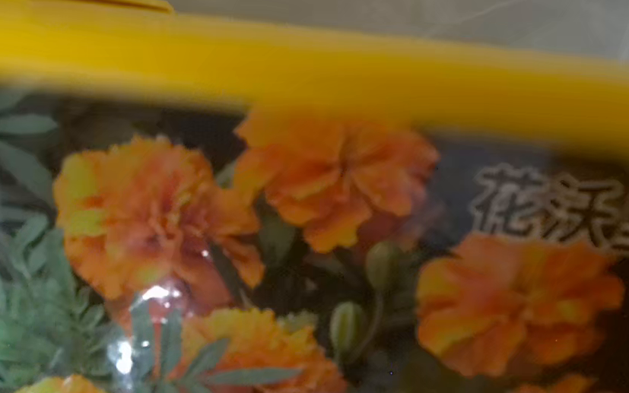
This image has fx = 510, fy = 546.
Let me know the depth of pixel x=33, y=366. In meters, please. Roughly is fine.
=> About 0.09 meters.
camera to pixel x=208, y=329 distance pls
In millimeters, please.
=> It's 86 millimeters away.
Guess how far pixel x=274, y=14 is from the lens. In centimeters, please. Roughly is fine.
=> The camera is 14 centimeters from pixel x=274, y=14.
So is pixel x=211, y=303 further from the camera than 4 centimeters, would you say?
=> Yes.
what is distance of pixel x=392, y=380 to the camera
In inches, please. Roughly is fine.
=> Pixel x=392, y=380 sits about 4 inches away.
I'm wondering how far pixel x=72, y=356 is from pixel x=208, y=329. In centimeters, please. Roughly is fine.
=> Estimated: 3 centimeters.
